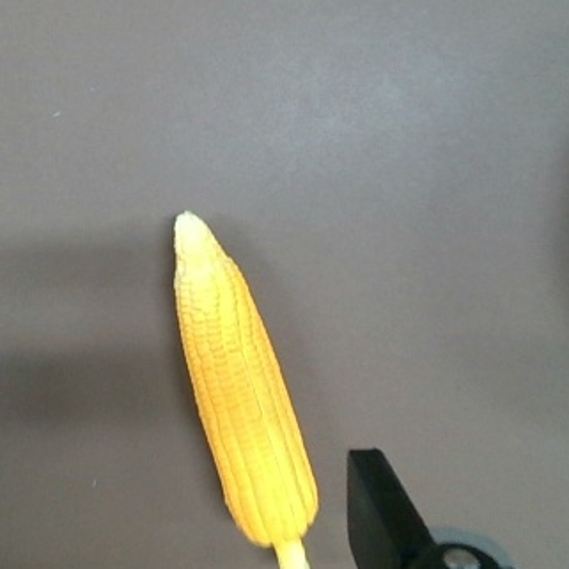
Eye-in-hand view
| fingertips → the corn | 17.9 cm |
